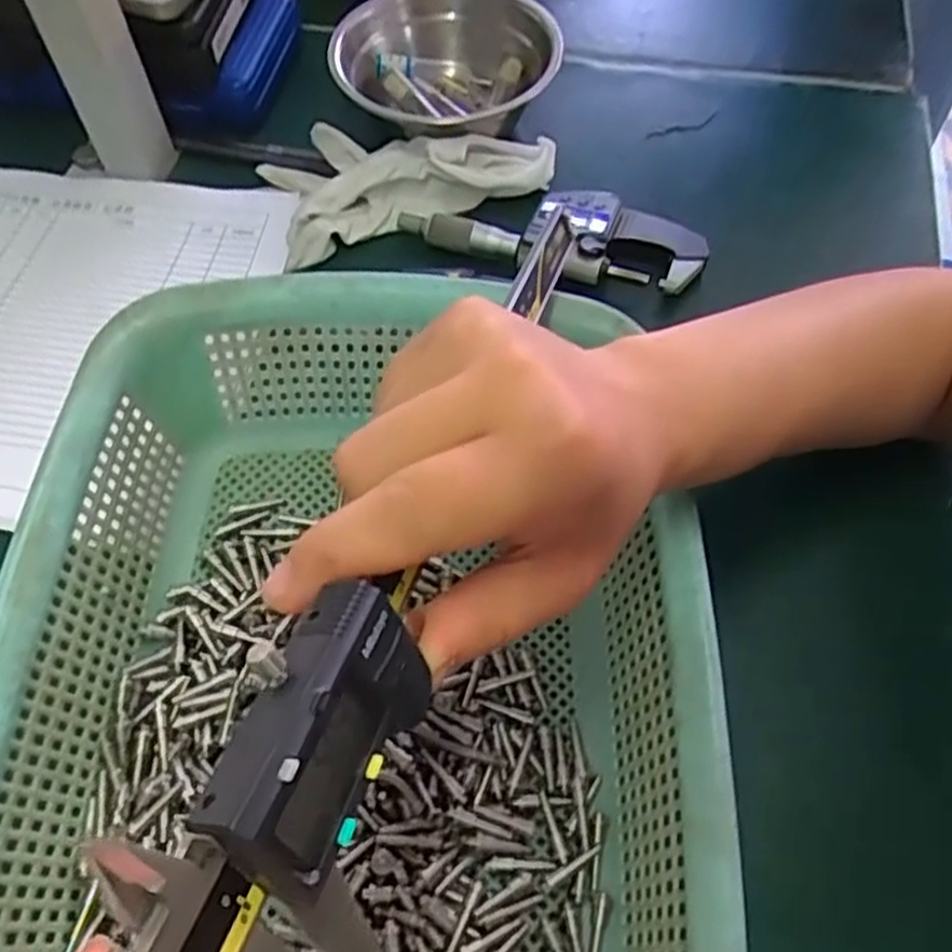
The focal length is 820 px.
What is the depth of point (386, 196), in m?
0.455
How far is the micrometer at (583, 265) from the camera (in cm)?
44.6
